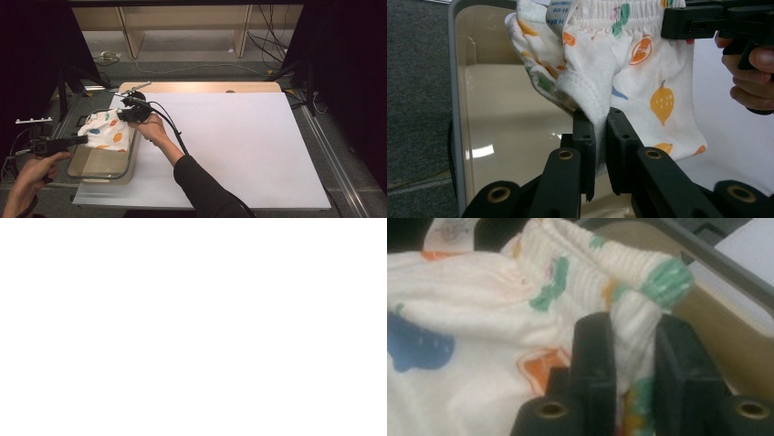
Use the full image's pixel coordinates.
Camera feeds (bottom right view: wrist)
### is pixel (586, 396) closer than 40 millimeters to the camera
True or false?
False.

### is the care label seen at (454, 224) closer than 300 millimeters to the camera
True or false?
True.

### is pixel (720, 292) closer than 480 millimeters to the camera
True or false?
True.

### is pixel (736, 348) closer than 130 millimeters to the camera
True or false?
False.

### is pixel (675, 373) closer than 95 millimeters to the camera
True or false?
True.

